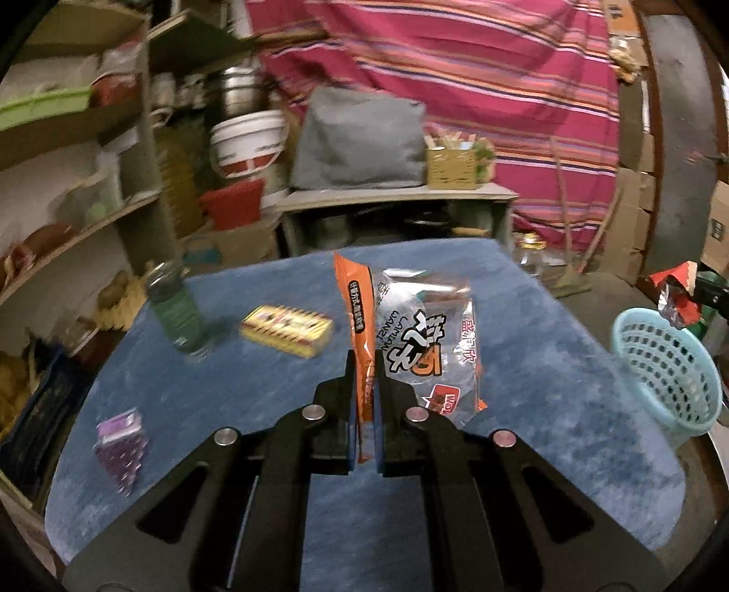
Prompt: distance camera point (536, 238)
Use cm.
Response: 108.4 centimeters

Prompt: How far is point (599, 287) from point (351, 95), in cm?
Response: 158.6 centimeters

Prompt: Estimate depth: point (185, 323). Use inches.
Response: 11.6 inches

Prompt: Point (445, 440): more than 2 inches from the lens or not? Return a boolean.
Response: True

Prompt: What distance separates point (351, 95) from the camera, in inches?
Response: 30.2 inches

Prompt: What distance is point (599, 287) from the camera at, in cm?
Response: 119.9 centimeters

